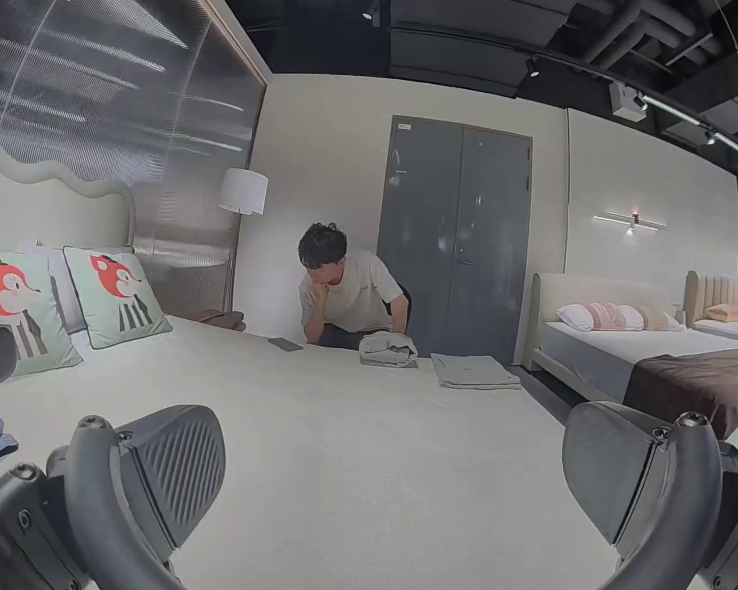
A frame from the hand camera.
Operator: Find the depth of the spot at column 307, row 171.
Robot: 282 cm
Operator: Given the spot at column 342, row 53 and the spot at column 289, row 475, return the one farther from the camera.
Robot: the spot at column 342, row 53
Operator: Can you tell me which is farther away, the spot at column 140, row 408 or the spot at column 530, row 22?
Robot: the spot at column 530, row 22
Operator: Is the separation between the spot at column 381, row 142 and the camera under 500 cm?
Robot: yep
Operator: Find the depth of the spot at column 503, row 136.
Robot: 269 cm
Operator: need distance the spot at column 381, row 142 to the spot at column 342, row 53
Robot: 114 cm
